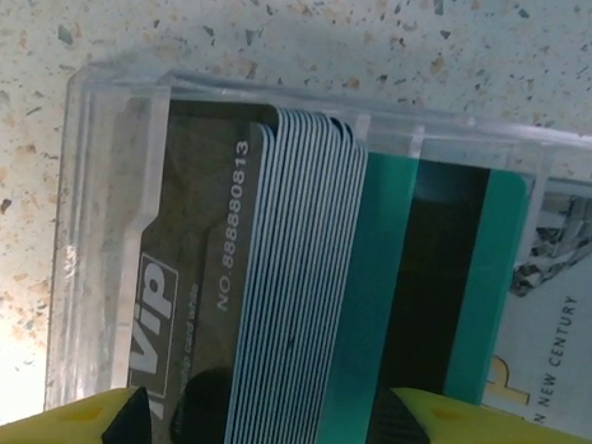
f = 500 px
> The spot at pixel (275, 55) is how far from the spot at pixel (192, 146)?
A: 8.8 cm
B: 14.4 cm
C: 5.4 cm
C
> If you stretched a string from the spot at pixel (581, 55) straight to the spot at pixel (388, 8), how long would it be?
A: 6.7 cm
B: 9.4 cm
A
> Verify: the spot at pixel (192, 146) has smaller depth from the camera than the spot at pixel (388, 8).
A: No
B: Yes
B
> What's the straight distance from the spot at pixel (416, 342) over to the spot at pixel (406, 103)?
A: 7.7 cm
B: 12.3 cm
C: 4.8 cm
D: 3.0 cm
A
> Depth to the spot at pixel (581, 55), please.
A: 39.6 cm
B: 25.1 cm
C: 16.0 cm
C
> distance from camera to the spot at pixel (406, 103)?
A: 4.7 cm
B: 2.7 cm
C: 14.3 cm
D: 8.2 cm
C
